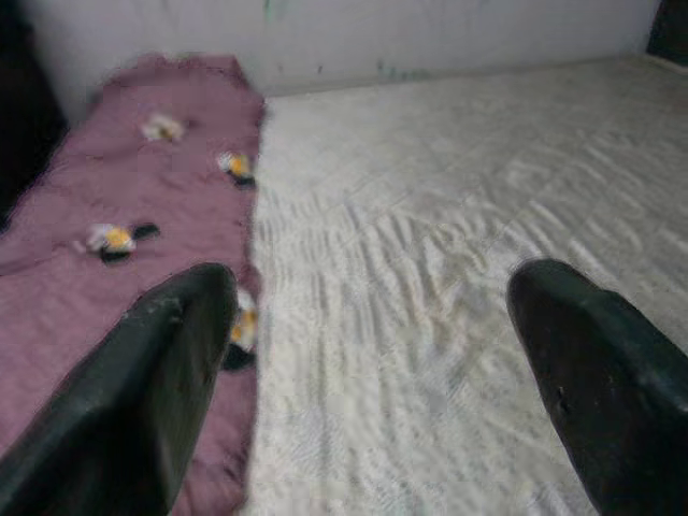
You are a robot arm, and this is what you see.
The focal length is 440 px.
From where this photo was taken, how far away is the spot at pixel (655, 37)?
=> 53.2 inches
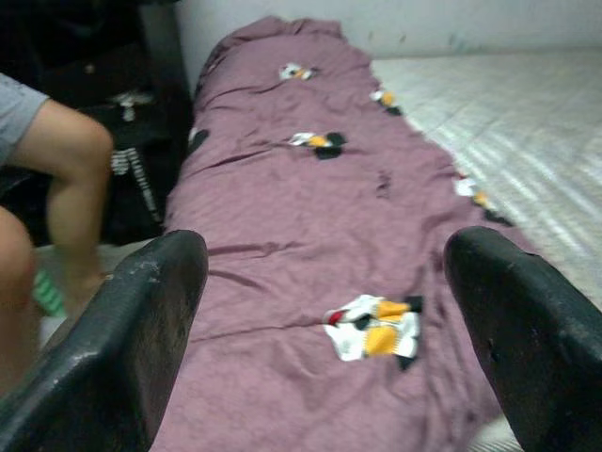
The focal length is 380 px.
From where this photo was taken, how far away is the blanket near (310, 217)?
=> 23.0 inches
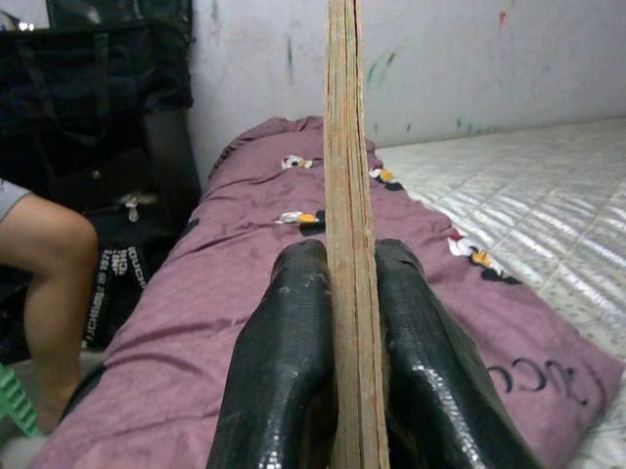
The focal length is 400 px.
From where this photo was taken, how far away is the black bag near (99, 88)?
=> 38.0 inches
